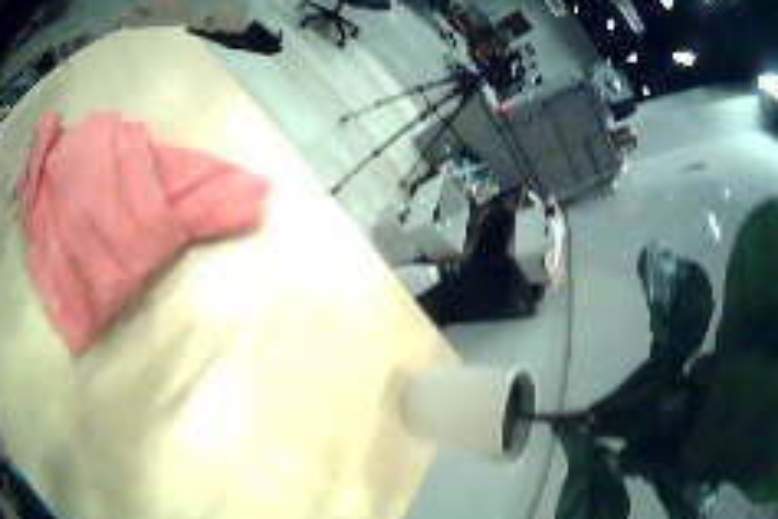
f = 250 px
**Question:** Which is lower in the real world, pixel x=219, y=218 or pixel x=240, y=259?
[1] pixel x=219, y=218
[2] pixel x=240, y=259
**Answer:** 2

